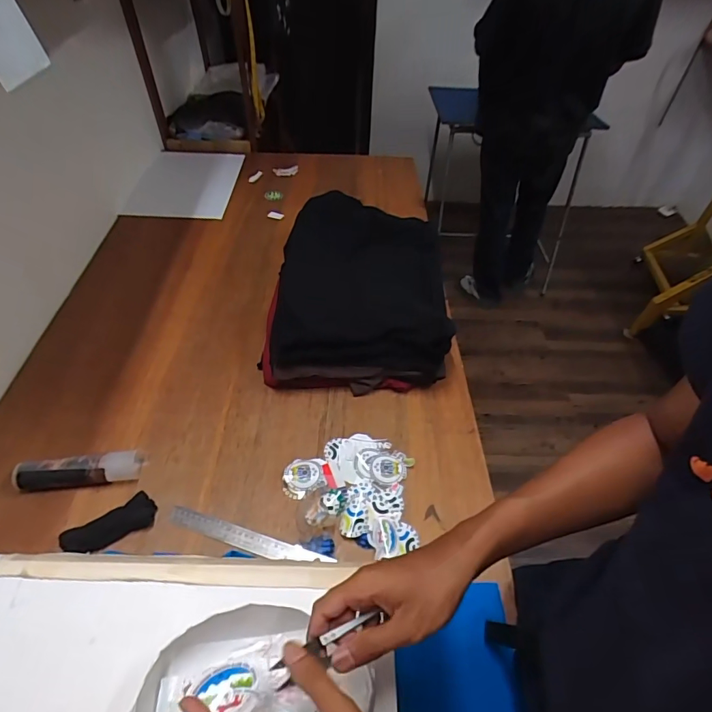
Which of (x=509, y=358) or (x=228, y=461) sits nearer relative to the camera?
(x=228, y=461)

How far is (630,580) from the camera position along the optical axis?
33.6 centimetres

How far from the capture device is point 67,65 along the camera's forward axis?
119.4 centimetres

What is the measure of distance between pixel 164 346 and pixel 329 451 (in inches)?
17.44

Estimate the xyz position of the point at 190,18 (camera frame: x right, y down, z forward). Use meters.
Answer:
(-0.637, -1.299, 1.708)

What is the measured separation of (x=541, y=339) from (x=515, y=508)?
191.2 cm

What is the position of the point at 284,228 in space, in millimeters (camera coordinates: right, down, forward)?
(-204, -360, 1255)

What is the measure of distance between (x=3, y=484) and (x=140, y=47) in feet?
4.659

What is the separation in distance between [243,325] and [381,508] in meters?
0.524

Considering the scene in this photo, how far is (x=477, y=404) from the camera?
1.854 meters

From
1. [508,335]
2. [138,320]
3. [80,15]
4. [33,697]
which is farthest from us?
[508,335]

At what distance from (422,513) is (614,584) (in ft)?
1.288

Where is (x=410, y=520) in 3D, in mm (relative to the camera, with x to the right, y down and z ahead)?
(88, 265, 716)

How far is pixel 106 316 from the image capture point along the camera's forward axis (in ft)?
3.180

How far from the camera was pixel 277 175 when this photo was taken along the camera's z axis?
141.0cm

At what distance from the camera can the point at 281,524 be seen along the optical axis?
0.706 meters

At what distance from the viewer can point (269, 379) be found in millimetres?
871

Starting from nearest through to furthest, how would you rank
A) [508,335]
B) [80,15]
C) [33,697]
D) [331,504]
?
[33,697], [331,504], [80,15], [508,335]

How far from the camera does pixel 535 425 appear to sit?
1.803 metres

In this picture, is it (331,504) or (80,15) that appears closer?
(331,504)

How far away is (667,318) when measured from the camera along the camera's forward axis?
2130mm

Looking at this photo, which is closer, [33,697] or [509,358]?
[33,697]

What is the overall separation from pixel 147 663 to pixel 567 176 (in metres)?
2.617
